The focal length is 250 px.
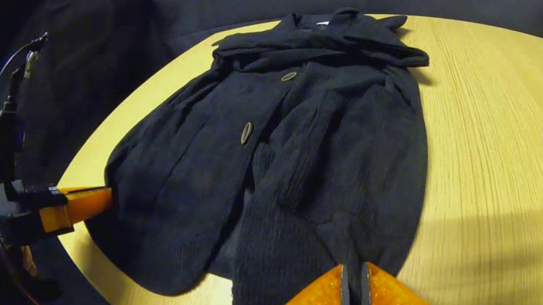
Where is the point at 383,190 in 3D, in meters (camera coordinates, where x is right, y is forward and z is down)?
(0.077, 0.161, 0.029)

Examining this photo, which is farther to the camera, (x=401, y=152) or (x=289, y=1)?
(x=289, y=1)

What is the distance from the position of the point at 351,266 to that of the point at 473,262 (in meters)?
0.08

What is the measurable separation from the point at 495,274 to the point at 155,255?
0.25 m

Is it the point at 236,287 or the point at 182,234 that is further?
the point at 182,234

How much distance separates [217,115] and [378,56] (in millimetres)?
199

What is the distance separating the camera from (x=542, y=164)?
12.1cm

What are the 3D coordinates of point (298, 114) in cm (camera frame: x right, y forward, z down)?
(2.3, 22.6, -3.9)

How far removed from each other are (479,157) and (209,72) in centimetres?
35.8

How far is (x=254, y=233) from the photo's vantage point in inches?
5.90

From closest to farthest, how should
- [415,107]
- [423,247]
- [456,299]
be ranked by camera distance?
[456,299] < [423,247] < [415,107]

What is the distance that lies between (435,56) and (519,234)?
11.92 inches

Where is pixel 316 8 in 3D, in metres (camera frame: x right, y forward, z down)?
(0.101, 0.709, -0.543)

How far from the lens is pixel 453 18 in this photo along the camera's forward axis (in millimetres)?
482

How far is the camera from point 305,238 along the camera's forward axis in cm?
14.5

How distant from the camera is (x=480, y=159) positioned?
0.15 m

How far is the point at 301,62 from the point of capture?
12.15 inches

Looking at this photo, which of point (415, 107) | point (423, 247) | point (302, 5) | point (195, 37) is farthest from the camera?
point (195, 37)

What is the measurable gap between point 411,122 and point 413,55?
0.360 ft

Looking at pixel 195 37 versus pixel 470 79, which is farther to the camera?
pixel 195 37

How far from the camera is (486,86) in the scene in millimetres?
214

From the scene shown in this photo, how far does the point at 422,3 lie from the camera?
1.677 feet

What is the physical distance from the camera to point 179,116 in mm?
310
